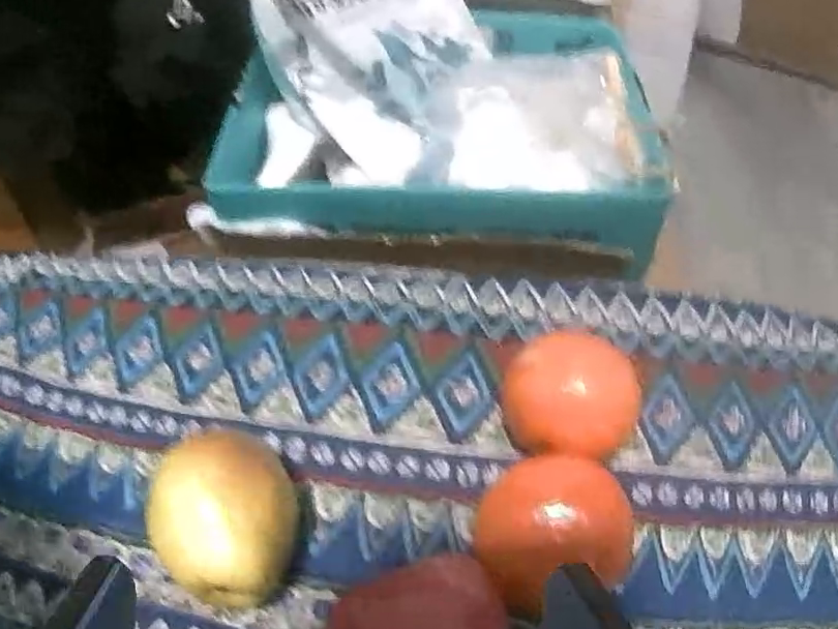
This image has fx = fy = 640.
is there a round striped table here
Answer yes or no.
No.
